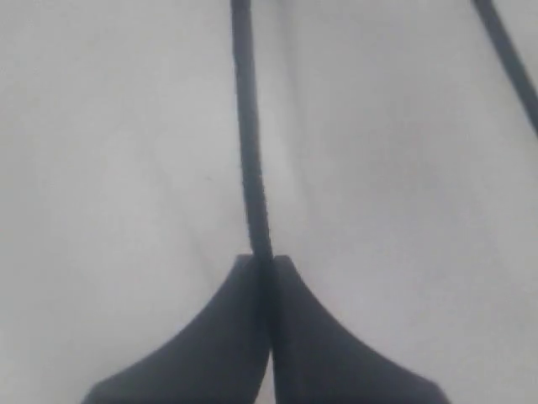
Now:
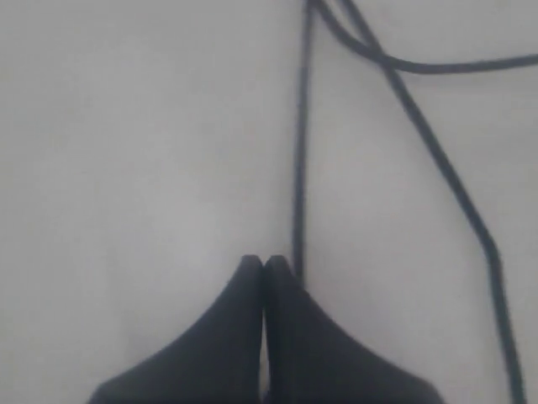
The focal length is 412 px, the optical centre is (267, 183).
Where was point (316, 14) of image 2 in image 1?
out of view
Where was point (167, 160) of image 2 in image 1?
[142, 34]
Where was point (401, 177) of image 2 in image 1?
[465, 19]
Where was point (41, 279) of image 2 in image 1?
[33, 192]
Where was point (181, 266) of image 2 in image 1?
[179, 169]
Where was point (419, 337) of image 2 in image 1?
[476, 233]
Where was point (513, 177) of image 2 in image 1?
out of view
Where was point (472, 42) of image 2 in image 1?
out of view
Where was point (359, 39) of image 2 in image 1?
out of view
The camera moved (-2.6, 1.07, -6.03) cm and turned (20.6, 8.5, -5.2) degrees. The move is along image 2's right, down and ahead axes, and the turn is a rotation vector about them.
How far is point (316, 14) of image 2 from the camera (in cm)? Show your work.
Match in image 1: out of view, so can't triangulate
Depth ≈ 31.0 cm
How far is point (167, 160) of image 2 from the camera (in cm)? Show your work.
Match in image 1: (142, 34)
Lens distortion: small
With the camera's turn undone = (142, 34) rotated by (-20.6, -8.5, 5.2) degrees = (90, 171)
Shift in x = 90 − 167 = -77 px
Pixels from centre = 90 − 267 = -177 px
Depth = (focal length × move right − pixels from centre × move ahead) / shift = (412 × (-2.6) − (-177) × (-6.03)) / (-77) = (-1071.2 − 1067.31) / (-77) = -2138.51 / (-77) = 27.8 cm
